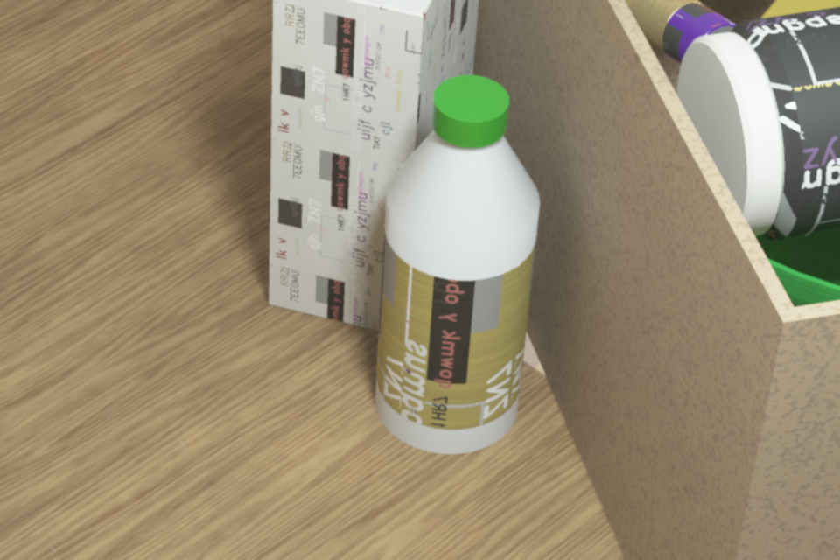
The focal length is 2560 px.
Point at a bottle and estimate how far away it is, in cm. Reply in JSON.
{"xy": [457, 276], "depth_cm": 103.3}
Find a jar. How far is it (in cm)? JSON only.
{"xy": [772, 118], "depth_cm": 95.5}
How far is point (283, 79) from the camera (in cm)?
107.6
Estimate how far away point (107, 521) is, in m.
1.064
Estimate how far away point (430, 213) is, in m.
1.022
